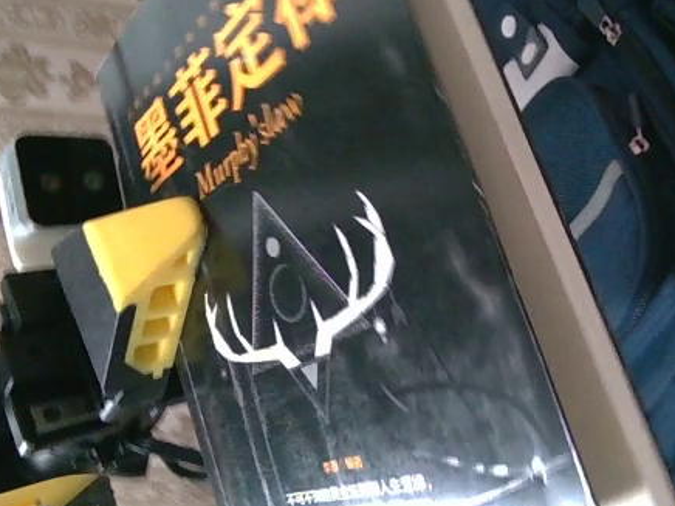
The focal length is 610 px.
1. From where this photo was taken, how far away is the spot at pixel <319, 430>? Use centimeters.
Maybe 17.3 cm.
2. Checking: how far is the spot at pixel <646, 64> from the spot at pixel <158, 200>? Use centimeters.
That's roughly 24.2 cm.
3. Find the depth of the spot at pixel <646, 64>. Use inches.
Roughly 11.5 in from the viewpoint.
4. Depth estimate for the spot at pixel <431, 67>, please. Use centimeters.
It's about 13.0 cm away.
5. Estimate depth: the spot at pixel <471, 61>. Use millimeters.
It's 137 mm away.
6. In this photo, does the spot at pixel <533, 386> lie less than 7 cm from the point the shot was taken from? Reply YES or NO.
NO
